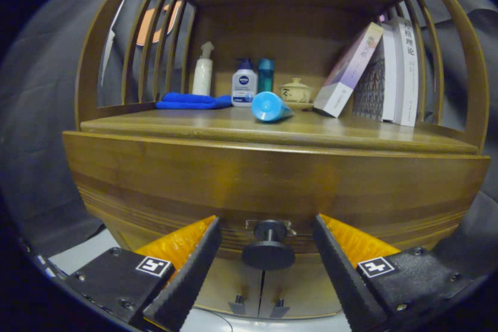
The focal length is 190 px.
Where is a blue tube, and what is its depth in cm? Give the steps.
Pixel: (270, 110)
Edge pixels: (252, 112), (283, 101)
Size in pixels = sqrt((283 - 252)**2 + (112 - 101)**2) = 33 px
Actual size ~ 3.3 cm
Depth = focal length * actual size / size in pixels = 190 * 3.3 / 33 = 19.0 cm
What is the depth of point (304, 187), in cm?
12.9
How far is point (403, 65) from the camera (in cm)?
26.6
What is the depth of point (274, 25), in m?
0.421
